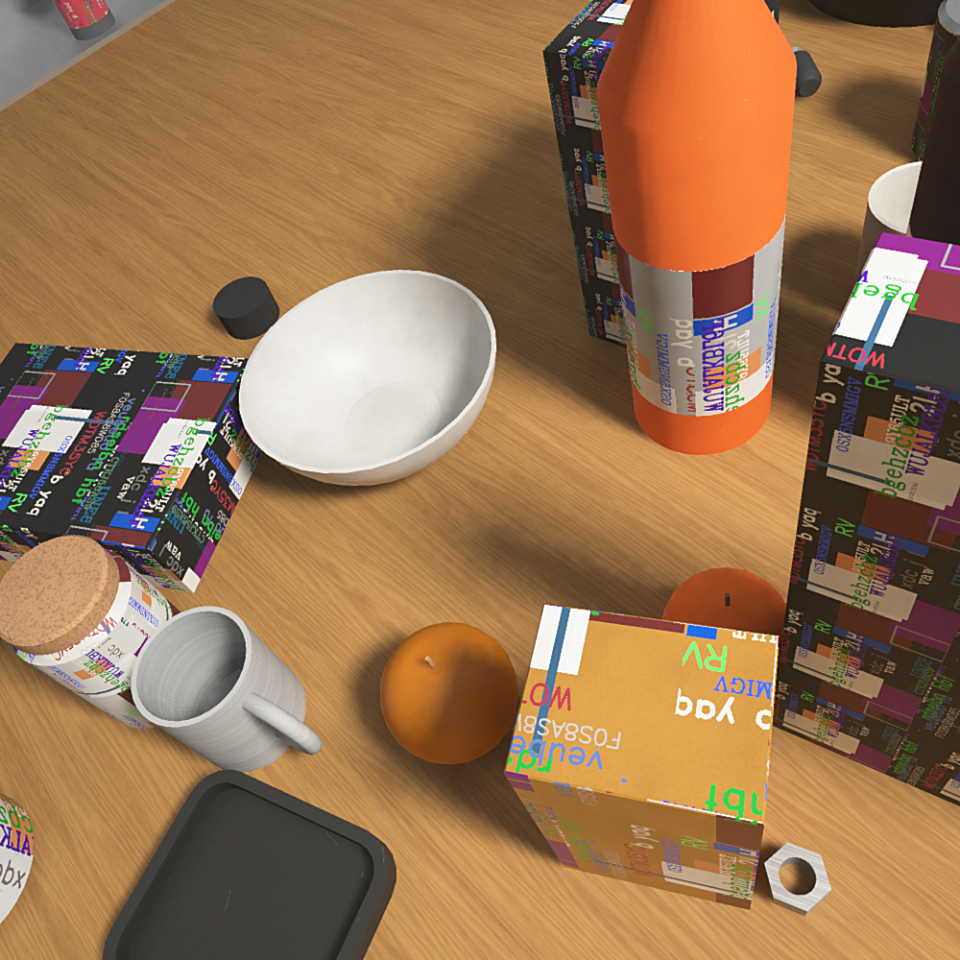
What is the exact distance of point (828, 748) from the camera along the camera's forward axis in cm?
44.0

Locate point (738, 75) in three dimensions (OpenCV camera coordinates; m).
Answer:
(0.107, -0.168, 0.365)

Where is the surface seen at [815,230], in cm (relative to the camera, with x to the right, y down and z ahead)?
(24.8, -18.4, 65.0)

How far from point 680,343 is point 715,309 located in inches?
1.20

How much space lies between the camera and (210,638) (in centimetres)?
50.5

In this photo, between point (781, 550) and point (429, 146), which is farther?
point (429, 146)

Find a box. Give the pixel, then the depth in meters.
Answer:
(122, 454), 0.589 meters

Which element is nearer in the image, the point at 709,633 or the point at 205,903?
the point at 709,633

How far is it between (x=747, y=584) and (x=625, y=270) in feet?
0.58

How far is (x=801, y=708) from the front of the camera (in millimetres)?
418

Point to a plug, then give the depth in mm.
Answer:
[805, 74], 723 mm

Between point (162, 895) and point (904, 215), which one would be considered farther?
point (904, 215)

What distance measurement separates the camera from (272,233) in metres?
0.80

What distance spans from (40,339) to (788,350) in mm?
627

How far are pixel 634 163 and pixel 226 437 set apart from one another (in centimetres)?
33.4

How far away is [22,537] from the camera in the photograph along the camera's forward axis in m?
0.58

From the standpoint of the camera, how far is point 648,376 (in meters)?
0.52

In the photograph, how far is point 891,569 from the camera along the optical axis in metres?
0.29

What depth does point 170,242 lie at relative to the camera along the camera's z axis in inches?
32.36
